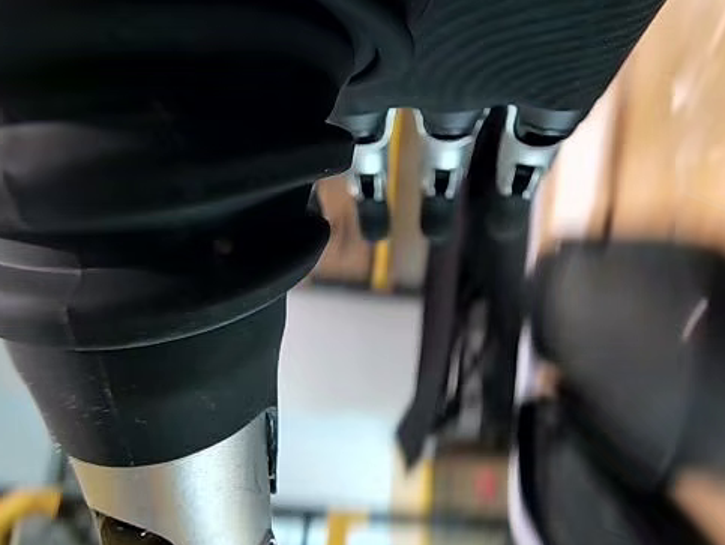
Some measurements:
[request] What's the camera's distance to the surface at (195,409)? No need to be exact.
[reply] 69 millimetres
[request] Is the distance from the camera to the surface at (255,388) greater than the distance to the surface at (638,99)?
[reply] no
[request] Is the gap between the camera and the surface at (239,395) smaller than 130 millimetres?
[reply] yes
